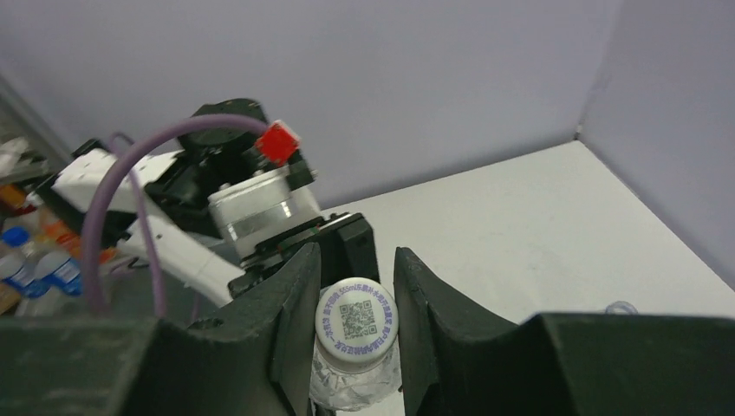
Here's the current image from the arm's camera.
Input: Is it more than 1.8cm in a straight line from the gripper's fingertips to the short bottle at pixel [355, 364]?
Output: yes
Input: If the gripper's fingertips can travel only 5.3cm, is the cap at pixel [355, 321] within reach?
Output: yes
